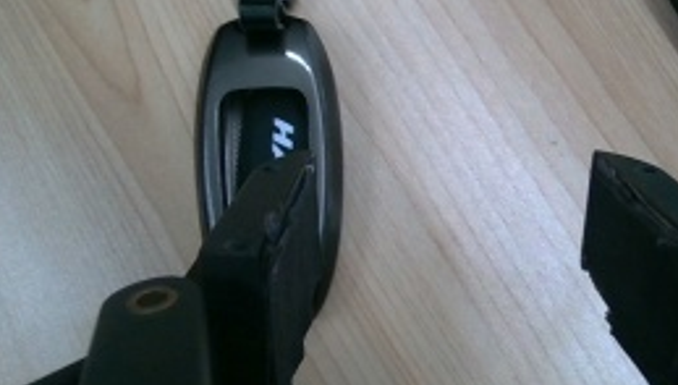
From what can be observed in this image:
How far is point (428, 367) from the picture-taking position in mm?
167

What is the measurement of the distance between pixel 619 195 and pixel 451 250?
94mm

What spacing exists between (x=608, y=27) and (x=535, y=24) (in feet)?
0.081

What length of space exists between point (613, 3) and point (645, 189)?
128mm

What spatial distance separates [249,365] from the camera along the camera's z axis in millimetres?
76

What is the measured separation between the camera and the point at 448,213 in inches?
6.79

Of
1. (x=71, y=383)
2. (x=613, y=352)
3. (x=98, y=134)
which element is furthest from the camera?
(x=98, y=134)

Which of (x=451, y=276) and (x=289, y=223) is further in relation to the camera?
(x=451, y=276)

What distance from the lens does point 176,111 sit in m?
0.183

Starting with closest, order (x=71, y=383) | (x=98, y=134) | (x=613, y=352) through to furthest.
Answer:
1. (x=71, y=383)
2. (x=613, y=352)
3. (x=98, y=134)

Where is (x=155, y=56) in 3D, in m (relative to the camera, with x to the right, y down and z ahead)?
(-0.057, -0.043, 0.186)

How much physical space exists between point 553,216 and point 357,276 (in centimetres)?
6.3

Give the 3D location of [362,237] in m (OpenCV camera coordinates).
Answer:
(0.008, 0.013, 0.174)

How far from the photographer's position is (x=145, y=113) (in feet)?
0.604

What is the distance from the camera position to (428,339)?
0.168 m

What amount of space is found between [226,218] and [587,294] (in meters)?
0.126

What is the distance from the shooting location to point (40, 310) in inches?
7.03

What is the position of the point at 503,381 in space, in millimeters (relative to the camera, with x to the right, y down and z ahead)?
(49, 55, 165)

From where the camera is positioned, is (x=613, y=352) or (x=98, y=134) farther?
(x=98, y=134)

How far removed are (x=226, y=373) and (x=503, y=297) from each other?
0.112 metres

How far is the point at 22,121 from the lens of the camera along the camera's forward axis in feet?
0.612

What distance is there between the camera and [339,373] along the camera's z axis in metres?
0.169
